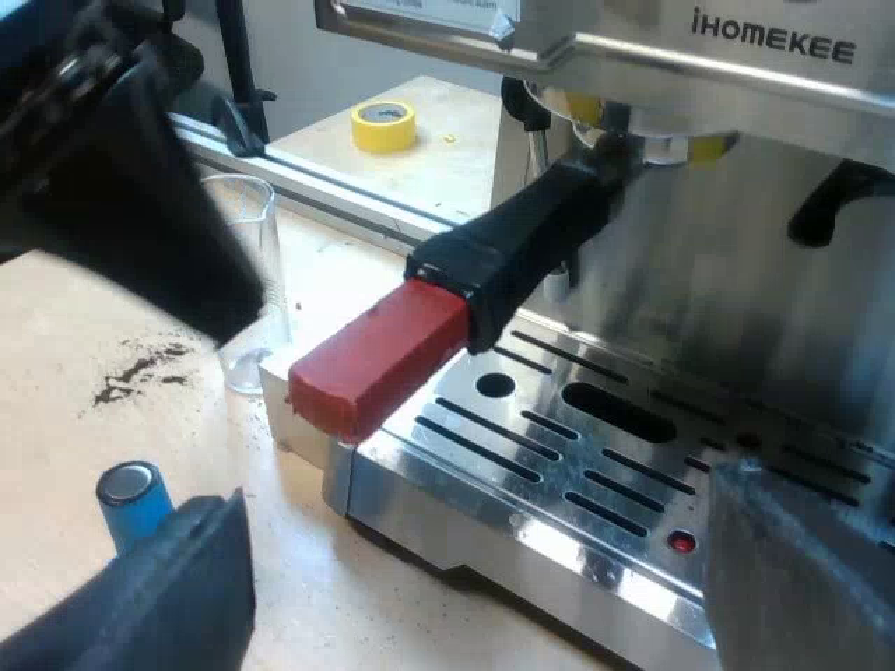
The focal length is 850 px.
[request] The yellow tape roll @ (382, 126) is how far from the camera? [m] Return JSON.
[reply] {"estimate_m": 0.721}
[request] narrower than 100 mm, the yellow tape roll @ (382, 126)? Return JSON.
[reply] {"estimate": true}
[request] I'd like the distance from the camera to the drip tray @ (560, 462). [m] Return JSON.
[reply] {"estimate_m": 0.363}
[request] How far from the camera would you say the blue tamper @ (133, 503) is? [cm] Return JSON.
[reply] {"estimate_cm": 33.3}
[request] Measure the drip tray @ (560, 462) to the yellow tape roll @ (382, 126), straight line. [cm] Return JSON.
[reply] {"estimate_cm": 44.3}
